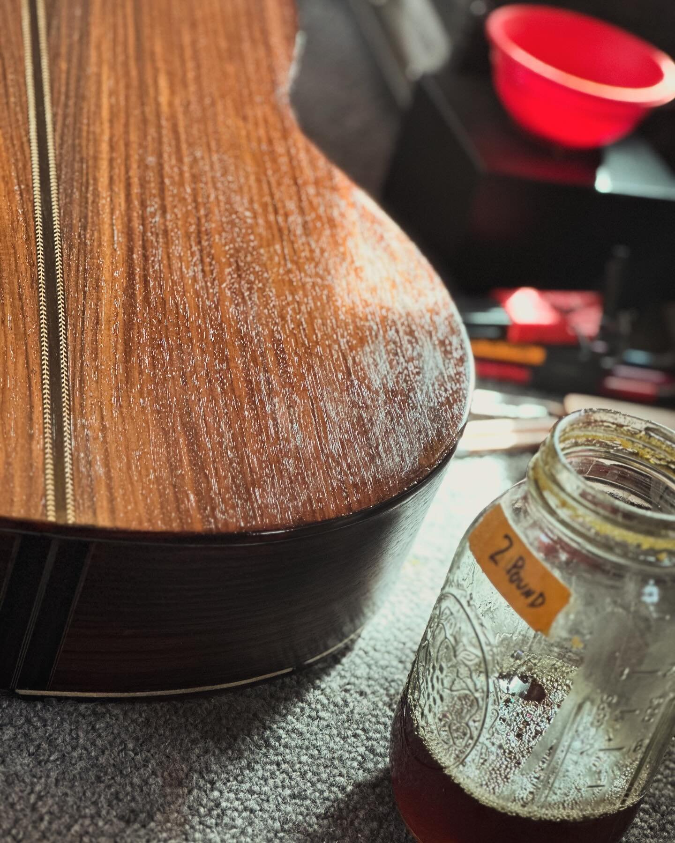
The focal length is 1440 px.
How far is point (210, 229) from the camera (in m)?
0.723
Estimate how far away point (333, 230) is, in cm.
75.5
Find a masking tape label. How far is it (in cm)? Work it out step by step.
Pixel: (516, 572)
Edges: (479, 521), (552, 622)
Apparent span = √((552 − 479)² + (622 − 521)²) = 125 px
Real span ≈ 4.8 cm
Distance = focal length × real span / apparent span = 1440 × 4.8 / 125 = 55.3 cm
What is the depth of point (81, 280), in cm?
66.0
